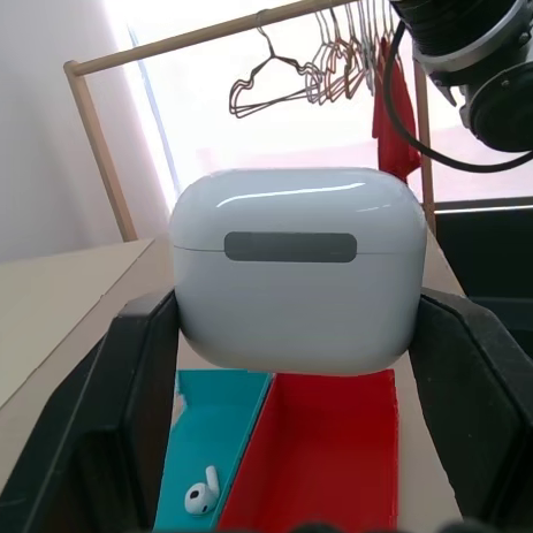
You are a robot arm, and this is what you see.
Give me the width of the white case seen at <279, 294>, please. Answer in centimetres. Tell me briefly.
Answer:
About 4.8 cm.
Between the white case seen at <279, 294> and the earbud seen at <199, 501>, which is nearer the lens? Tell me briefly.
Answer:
Should be the white case.
